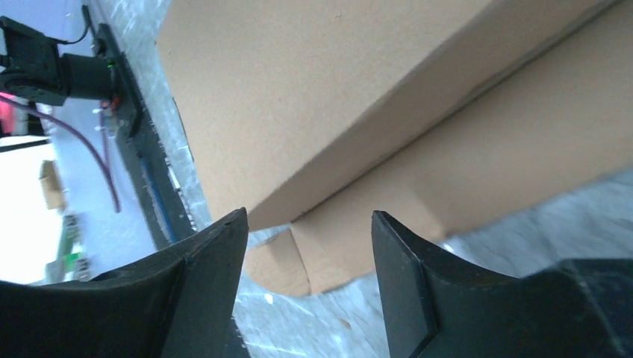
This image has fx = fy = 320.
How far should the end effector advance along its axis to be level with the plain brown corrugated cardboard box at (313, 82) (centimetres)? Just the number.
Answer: 4.8
